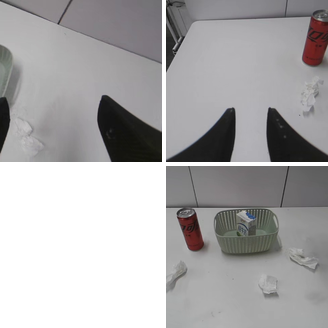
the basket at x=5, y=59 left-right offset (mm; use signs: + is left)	+114
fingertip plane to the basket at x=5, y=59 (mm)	283
